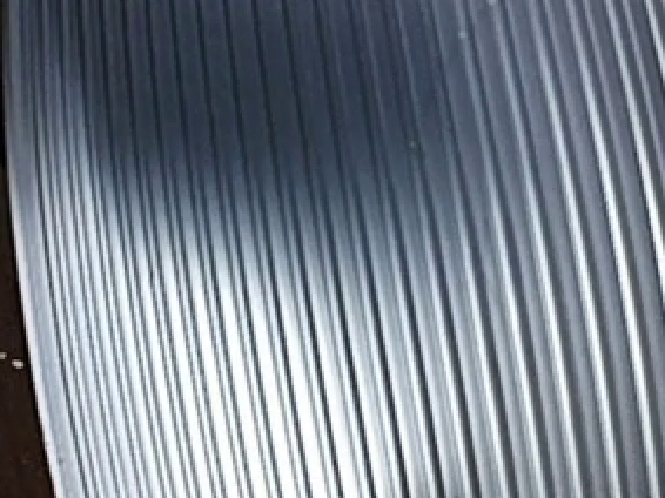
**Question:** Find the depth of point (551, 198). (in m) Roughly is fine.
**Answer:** That's 0.09 meters.

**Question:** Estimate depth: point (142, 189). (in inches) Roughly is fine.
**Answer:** Point (142, 189) sits about 5 inches away.

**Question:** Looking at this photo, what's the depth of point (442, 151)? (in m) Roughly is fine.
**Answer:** The camera is 0.10 meters from point (442, 151).

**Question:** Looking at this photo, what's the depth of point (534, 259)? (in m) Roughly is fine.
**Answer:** 0.09 meters from the camera.

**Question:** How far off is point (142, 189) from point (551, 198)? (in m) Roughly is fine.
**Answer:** Around 0.06 meters, point to point.

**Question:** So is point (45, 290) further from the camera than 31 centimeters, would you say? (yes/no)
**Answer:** No

